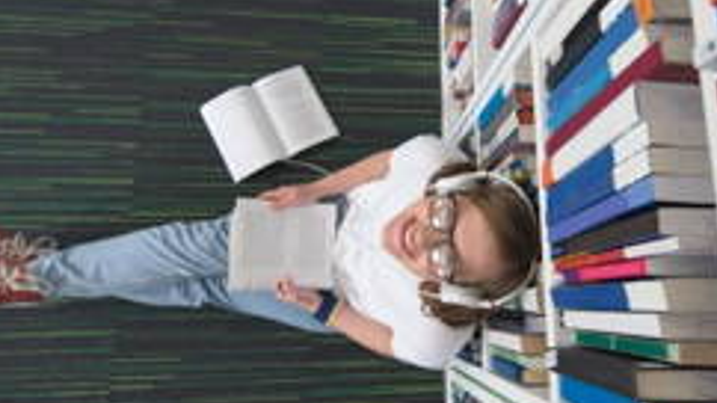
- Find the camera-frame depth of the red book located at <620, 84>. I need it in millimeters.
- 823 mm.
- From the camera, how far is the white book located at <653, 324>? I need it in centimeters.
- 76.3 cm.
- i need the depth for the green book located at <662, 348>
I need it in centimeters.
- 75.6 cm.
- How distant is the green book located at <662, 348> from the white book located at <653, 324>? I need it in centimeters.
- 2.5 cm.
